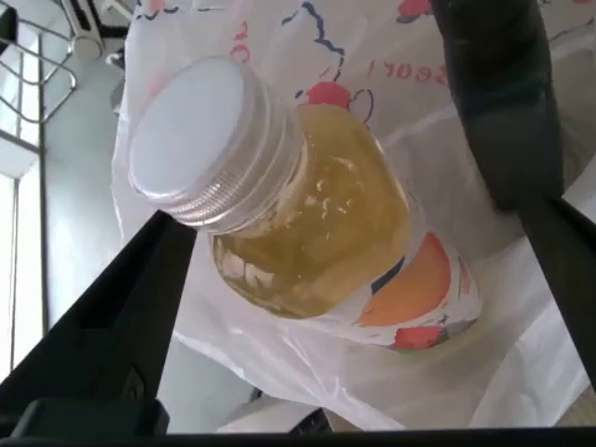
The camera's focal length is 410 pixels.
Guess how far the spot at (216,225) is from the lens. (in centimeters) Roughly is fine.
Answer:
That's 10 cm.
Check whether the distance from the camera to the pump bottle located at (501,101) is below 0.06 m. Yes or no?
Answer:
no
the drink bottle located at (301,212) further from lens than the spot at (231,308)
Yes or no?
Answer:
no
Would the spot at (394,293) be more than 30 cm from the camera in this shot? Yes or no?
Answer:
no
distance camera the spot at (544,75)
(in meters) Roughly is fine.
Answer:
The camera is 0.13 m from the spot at (544,75).
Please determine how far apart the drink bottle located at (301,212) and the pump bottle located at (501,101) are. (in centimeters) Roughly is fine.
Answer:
I get 9 cm.
